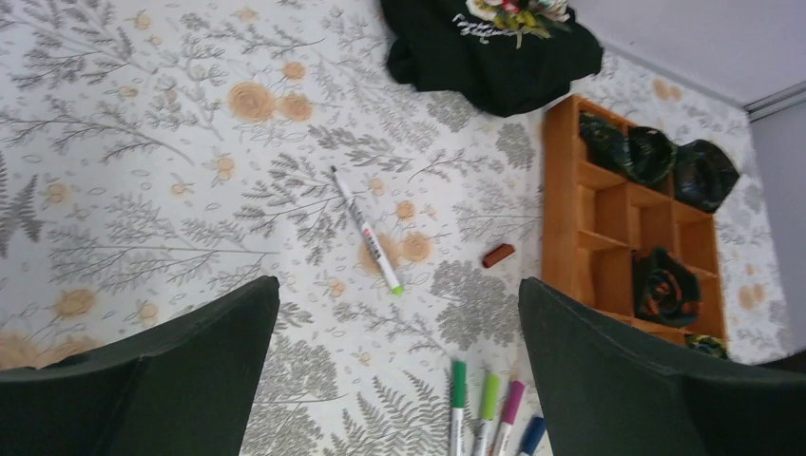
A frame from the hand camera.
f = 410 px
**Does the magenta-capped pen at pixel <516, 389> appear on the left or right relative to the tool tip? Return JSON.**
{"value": "right"}

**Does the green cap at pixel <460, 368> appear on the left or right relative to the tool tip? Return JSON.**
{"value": "right"}

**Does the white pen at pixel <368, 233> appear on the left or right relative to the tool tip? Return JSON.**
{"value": "left"}

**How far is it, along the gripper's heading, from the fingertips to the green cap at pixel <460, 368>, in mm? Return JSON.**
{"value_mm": 72}

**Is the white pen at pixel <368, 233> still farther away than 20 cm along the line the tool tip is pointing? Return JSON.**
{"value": false}

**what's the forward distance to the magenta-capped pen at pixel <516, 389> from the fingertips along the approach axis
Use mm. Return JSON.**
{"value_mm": 63}

